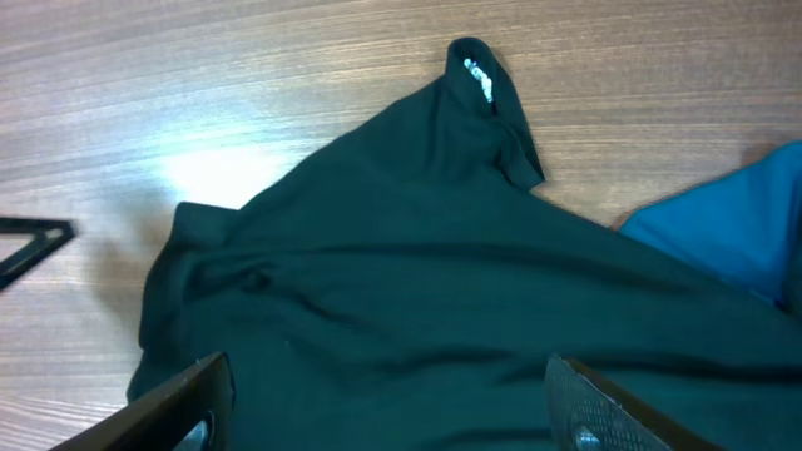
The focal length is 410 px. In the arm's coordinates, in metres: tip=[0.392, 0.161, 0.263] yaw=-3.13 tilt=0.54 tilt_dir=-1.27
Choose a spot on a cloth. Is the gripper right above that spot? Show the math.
Cloth: at (391, 288)
Where the gripper would land: (449, 289)
Error right in the image ≈ -0.052 m
Error up in the image ≈ 0.000 m
Image right, in the arm's axes = (cos(yaw), sin(yaw)) = (cos(-3.13), sin(-3.13)) = (-1.000, -0.012)
Image up, in the arm's axes = (-sin(yaw), cos(yaw)) = (0.012, -1.000)
Move = error right × image right + error up × image up = -0.052 × (-1.000, -0.012) + 0.000 × (0.012, -1.000) = (0.052, 0.001) m
Goal = tip + move = (0.392, 0.161) + (0.052, 0.001) = (0.444, 0.162) m
Distance to move = √(0.052² + 0.001²) = 0.052 m
Lined up (within 0.02 m)? 0.052 ≥ 0.02, so no
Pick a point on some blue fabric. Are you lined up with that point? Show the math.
Blue fabric: at (722, 226)
Where the gripper would land: (449, 289)
Error right in the image ≈ 0.216 m
Error up in the image ≈ 0.054 m
Image right, in the arm's axes = (cos(yaw), sin(yaw)) = (cos(-3.13), sin(-3.13)) = (-1.000, -0.012)
Image up, in the arm's axes = (-sin(yaw), cos(yaw)) = (0.012, -1.000)
Move = error right × image right + error up × image up = 0.216 × (-1.000, -0.012) + 0.054 × (0.012, -1.000) = (-0.215, -0.057) m
Goal = tip + move = (0.392, 0.161) + (-0.215, -0.057) = (0.177, 0.104) m
Distance to move = √((-0.215)² + (-0.057)²) = 0.222 m
Lined up (within 0.02 m)? 0.222 ≥ 0.02, so no
